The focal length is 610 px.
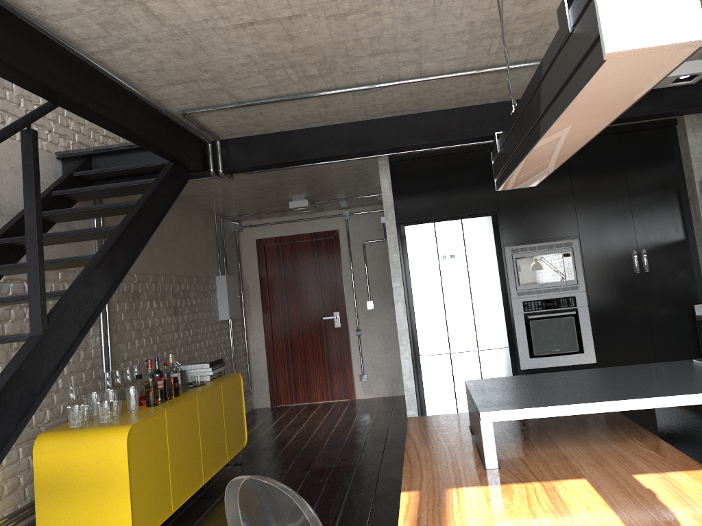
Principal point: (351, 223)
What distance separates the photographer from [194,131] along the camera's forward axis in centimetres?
368

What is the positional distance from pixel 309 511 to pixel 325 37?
1872 millimetres

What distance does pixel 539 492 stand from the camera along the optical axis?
1.77 meters

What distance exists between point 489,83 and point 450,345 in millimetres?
2268

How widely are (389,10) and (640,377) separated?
1751 mm

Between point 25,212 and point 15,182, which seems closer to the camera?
point 25,212

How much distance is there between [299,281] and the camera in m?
8.11

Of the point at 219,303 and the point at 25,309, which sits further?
the point at 219,303

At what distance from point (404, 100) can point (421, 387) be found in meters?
2.80

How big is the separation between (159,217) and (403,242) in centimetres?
258

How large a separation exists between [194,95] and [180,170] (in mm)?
826

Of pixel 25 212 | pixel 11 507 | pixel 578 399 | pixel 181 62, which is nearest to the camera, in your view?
pixel 578 399

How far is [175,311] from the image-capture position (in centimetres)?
580

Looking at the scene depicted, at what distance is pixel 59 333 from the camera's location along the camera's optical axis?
239cm

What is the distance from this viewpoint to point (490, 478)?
195cm

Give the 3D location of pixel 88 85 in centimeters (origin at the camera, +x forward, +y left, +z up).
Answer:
(260, 112, 59)

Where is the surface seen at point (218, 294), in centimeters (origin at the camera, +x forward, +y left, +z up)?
(707, 155, -83)

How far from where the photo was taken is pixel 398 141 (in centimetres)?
393

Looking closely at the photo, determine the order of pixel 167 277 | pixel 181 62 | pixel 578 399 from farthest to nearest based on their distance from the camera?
pixel 167 277 > pixel 181 62 > pixel 578 399

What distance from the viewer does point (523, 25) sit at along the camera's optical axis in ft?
8.96

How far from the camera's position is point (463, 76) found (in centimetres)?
321

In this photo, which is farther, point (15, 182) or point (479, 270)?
point (479, 270)

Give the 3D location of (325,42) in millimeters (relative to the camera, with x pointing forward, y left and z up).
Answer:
(2686, 114, 801)
